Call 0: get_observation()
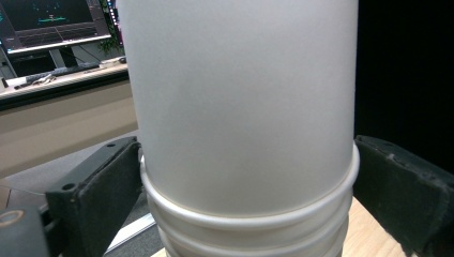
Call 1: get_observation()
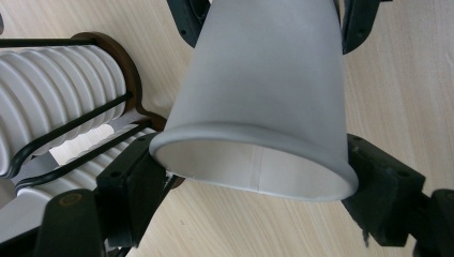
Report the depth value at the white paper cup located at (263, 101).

About 5.7 centimeters.

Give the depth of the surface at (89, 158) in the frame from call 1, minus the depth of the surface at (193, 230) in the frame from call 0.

13.2 centimeters.

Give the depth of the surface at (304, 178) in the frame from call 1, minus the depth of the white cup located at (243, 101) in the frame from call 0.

4.8 centimeters.

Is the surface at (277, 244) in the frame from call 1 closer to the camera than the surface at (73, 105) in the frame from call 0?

Yes.

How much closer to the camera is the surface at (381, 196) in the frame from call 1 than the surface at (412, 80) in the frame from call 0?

73.6 centimeters.

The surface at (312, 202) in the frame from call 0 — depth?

About 5.9 centimeters.

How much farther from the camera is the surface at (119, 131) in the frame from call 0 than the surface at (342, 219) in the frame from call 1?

117.9 centimeters.

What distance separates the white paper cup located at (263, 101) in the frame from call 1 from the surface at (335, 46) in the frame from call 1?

About 3.5 centimeters.

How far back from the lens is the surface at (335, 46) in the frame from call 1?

About 7.2 centimeters.

